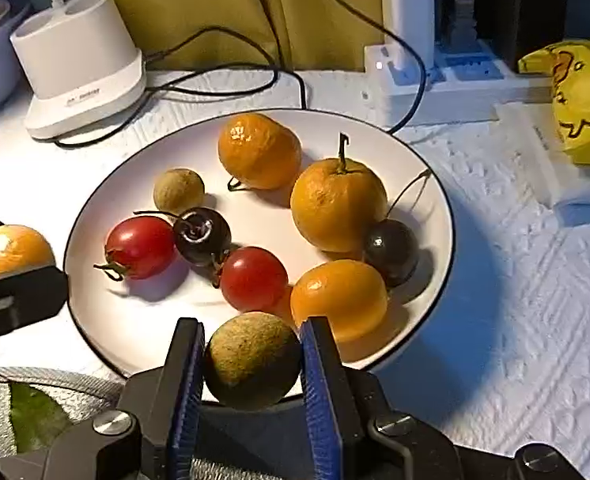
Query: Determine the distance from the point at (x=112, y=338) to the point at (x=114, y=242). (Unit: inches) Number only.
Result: 1.9
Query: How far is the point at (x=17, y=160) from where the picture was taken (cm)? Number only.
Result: 31.6
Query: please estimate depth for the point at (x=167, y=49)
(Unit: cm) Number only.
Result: 37.8
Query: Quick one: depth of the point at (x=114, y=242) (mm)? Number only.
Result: 214
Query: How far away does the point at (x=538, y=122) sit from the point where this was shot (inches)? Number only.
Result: 10.2
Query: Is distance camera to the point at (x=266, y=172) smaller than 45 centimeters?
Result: yep
